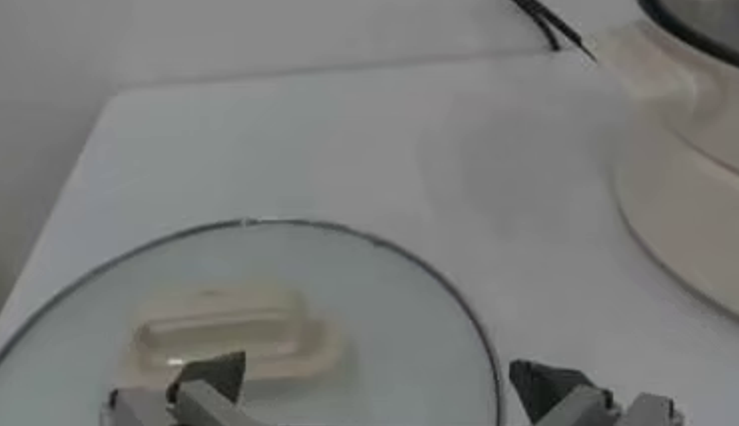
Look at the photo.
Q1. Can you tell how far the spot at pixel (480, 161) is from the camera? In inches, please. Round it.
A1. Depth: 21 in.

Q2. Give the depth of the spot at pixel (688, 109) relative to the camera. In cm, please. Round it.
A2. Somewhere near 35 cm.

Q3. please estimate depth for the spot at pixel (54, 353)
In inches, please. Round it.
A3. It's about 15 in away.

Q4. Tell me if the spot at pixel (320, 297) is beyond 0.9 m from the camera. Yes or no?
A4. no

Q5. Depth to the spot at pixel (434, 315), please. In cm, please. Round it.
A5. It's 40 cm away.

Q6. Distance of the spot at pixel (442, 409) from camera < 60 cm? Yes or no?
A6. yes

